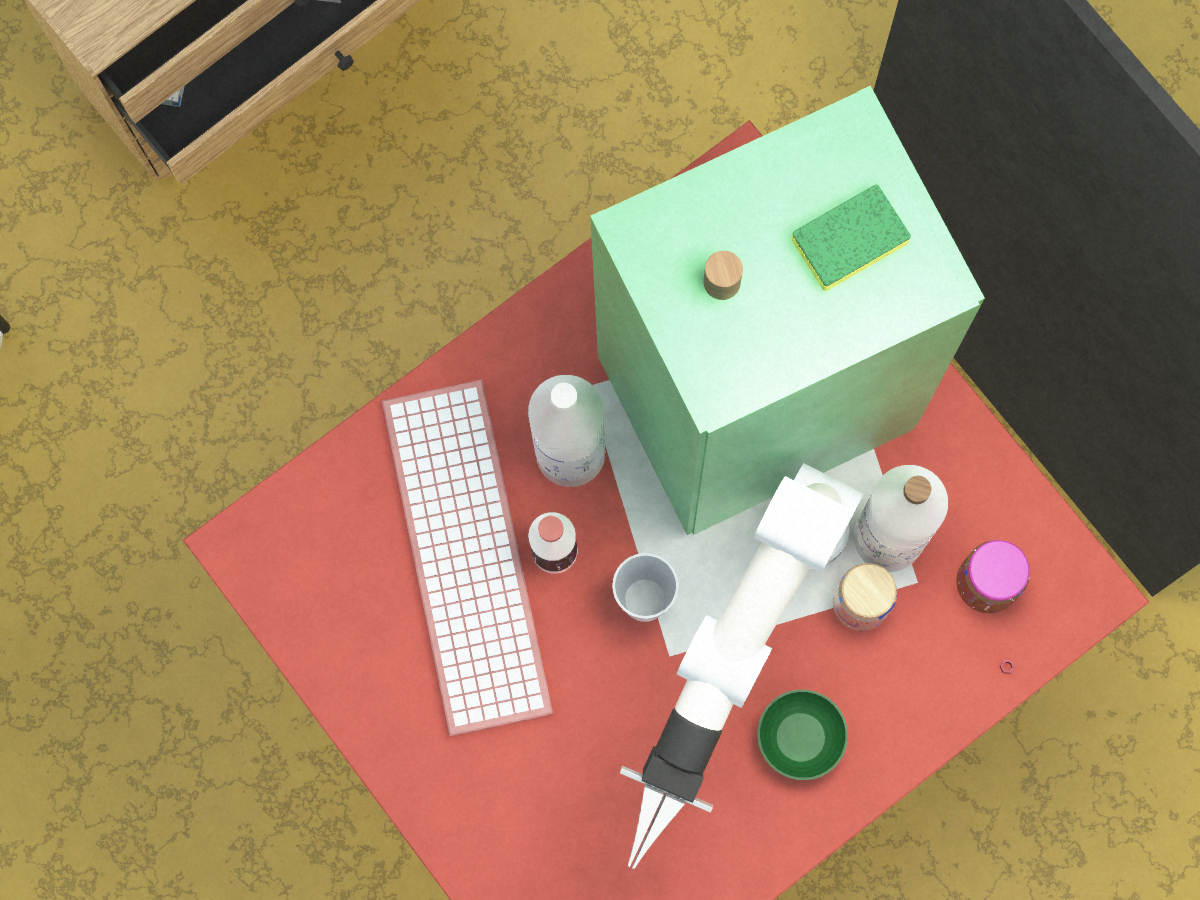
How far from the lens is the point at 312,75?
12.382 ft

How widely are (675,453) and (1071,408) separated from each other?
44.32 inches

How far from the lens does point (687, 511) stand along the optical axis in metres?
2.858

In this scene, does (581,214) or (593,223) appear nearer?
(593,223)

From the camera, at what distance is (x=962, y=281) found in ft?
8.032

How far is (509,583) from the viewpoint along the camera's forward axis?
2963 mm

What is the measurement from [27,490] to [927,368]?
1876 millimetres

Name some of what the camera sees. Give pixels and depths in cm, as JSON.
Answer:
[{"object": "cylinder", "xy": [723, 275], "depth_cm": 240.2}, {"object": "bottle", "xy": [553, 542], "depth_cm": 284.5}]

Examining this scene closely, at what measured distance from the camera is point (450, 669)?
2.941 m

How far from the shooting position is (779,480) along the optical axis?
9.516ft

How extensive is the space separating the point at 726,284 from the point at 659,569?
0.601m

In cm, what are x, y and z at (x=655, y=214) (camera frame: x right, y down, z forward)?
(5.8, -24.4, 246.8)

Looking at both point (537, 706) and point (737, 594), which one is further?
point (537, 706)

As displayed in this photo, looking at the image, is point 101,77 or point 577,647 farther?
point 101,77

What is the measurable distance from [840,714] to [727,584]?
217 millimetres

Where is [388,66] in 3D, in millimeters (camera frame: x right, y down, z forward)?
(-366, -665, 4125)

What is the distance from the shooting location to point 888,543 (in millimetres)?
2804

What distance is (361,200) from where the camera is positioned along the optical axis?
407.4 cm
